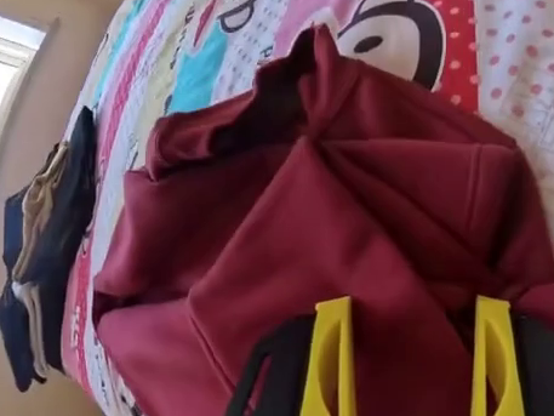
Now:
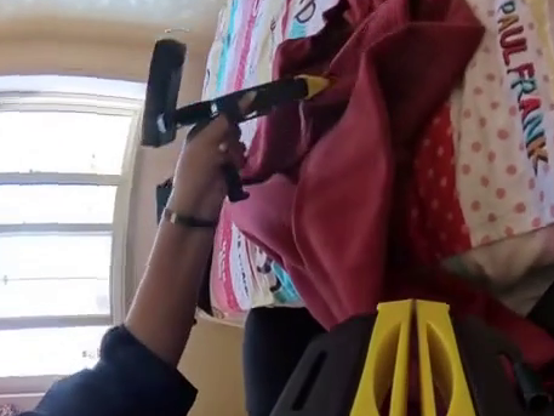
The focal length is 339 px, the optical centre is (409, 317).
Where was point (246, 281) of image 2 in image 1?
[106, 392]
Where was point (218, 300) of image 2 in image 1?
[71, 369]
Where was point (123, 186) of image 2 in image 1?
out of view
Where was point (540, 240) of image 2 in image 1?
out of view
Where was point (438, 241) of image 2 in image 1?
out of view
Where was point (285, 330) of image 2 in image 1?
out of view
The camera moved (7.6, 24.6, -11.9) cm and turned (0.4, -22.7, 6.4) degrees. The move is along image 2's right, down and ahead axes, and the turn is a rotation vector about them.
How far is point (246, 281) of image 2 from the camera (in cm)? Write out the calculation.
Match in image 1: (106, 392)
Lens distortion: too large to triangulate
Depth ≈ 67.2 cm
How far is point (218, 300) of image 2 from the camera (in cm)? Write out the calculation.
Match in image 1: (71, 369)
Lens distortion: too large to triangulate
Depth ≈ 87.7 cm
